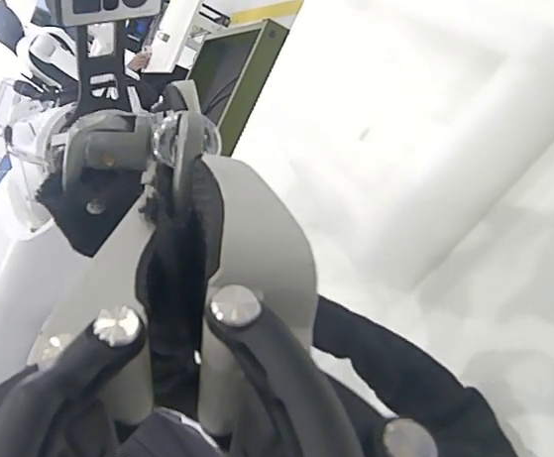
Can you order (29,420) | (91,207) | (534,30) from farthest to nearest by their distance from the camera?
(534,30)
(91,207)
(29,420)

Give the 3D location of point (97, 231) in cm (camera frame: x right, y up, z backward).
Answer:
(-8.1, -0.2, -21.0)

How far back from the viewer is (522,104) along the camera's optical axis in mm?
264

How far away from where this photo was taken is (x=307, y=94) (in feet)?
1.641

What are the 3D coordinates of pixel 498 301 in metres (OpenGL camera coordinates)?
(0.117, -0.039, -0.282)

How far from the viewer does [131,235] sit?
107 millimetres

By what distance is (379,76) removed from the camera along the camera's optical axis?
0.407m

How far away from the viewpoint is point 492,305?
0.284 meters

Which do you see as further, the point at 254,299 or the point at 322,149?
the point at 322,149

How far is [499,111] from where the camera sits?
0.870 feet

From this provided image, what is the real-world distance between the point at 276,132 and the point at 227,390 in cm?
47.1

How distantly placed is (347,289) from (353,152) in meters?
0.109

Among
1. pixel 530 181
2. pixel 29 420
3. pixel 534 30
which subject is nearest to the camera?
pixel 29 420

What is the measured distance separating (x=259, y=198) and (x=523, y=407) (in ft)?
0.688

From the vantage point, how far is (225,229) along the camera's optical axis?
0.102 meters

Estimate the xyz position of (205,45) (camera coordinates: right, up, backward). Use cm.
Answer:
(-14.0, 37.4, -94.6)

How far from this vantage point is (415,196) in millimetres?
288

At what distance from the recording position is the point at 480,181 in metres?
0.287

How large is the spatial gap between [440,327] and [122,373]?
25.8 cm

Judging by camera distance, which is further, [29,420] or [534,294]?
[534,294]

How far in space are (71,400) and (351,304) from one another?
1.022 feet

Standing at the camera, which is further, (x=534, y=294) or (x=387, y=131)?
(x=387, y=131)
